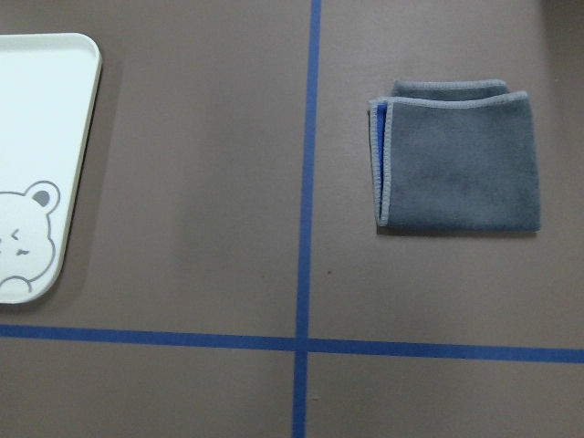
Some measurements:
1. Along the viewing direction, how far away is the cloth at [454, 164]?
13.6 in.
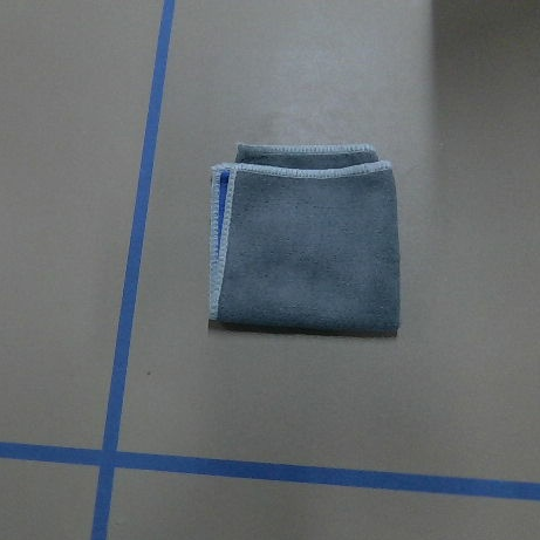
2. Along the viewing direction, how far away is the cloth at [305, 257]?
14.4 in.
